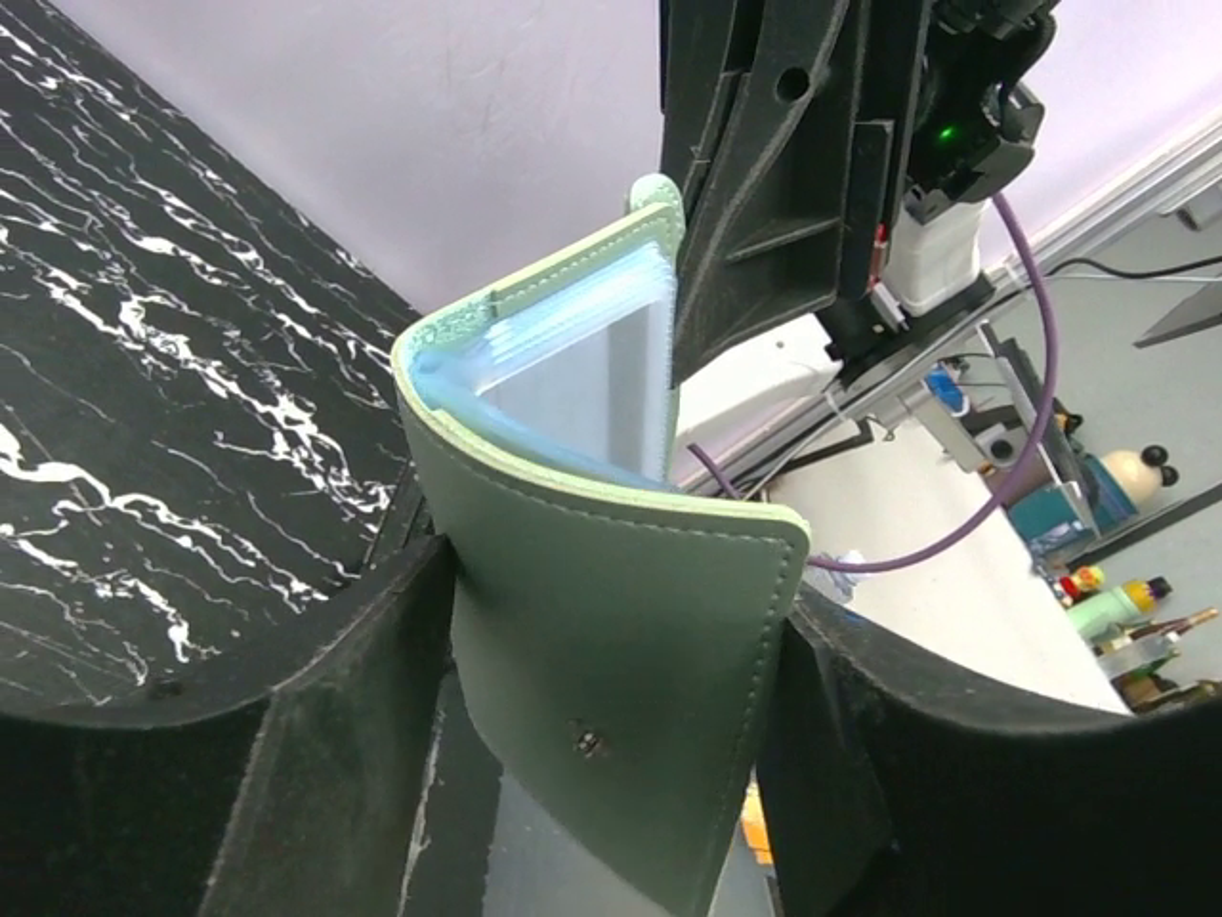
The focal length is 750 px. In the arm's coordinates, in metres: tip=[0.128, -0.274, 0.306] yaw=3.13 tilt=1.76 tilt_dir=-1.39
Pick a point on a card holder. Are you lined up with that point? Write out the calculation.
Card holder: at (621, 610)
Spot straight below the gripper: below the image
Gap right in the image ≈ -0.010 m
Gap up in the image ≈ -0.033 m (measured in the arm's xy plane; from this camera angle, the point appears above the landing spot)
Image right, in the arm's axes = (cos(yaw), sin(yaw)) = (cos(3.13), sin(3.13)) = (-1.000, 0.012)
Image up, in the arm's axes = (-sin(yaw), cos(yaw)) = (-0.012, -1.000)
Move = gap right × image right + gap up × image up = -0.010 × (-1.000, 0.012) + (-0.033) × (-0.012, -1.000) = (0.010, 0.033) m
Goal = tip + move = (0.128, -0.274) + (0.010, 0.033) = (0.138, -0.241) m
Distance to move = √(0.010² + 0.033²) = 0.034 m
Lined up (within 0.02 m)? 0.034 ≥ 0.02, so no
